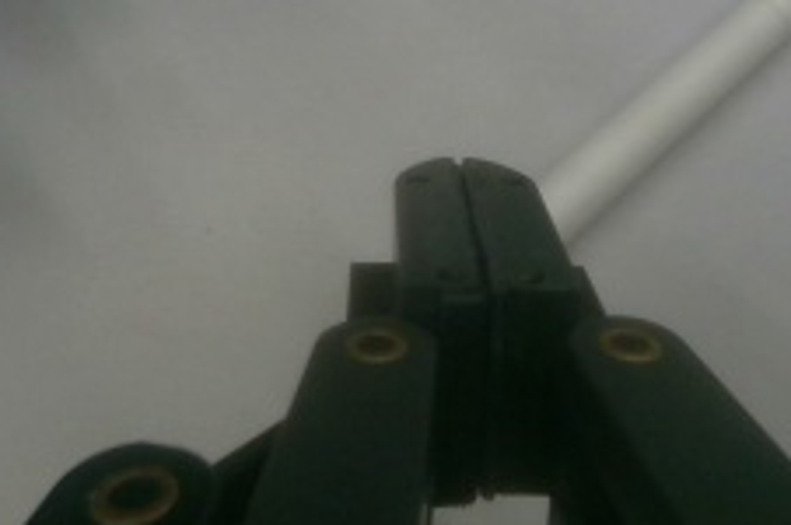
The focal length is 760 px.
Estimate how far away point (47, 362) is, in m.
0.16
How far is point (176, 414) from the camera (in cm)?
15.3
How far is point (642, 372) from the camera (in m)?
0.07
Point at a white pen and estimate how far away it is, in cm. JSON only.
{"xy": [778, 12], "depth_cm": 17.1}
